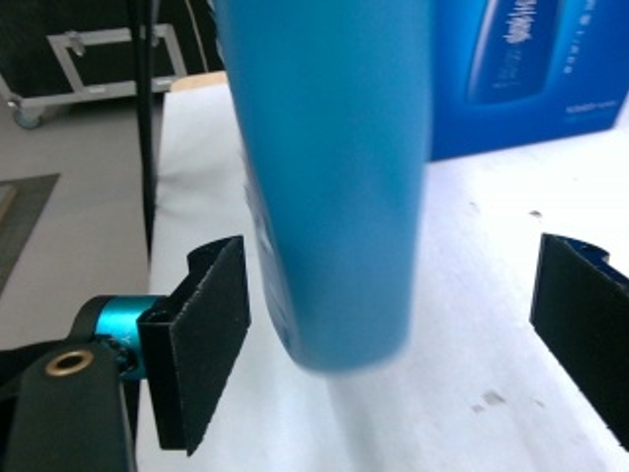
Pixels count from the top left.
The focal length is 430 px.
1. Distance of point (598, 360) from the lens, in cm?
about 7.8 centimeters
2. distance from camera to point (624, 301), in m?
about 0.071 meters
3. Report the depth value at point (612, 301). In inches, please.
about 2.9 inches
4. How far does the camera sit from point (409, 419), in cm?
about 19.2 centimeters
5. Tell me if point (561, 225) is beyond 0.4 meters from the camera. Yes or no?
no
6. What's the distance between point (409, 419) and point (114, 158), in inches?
about 66.4 inches
